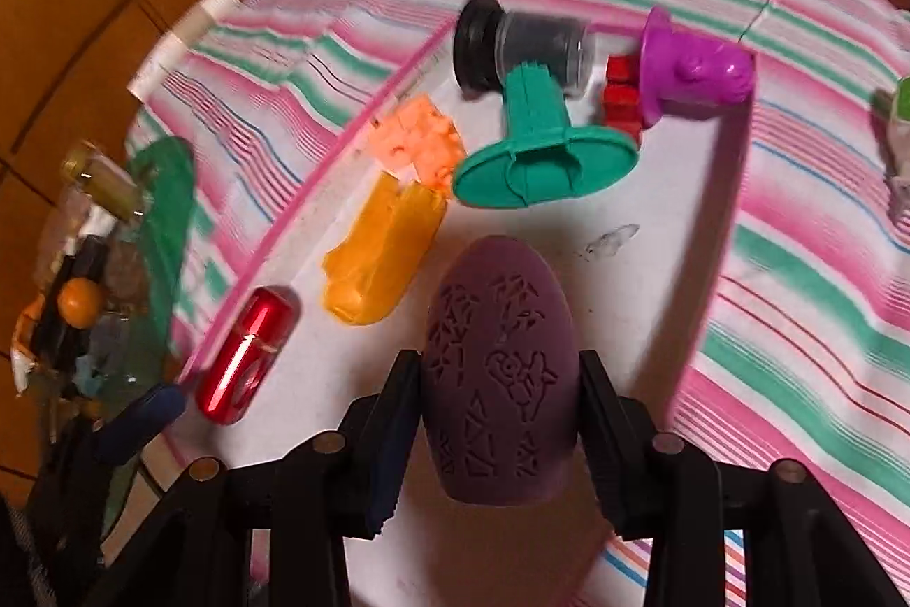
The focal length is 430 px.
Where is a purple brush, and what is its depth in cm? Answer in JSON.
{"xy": [500, 371], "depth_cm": 9.7}
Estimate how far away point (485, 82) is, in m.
0.215
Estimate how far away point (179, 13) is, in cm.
52.6
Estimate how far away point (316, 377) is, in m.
0.175
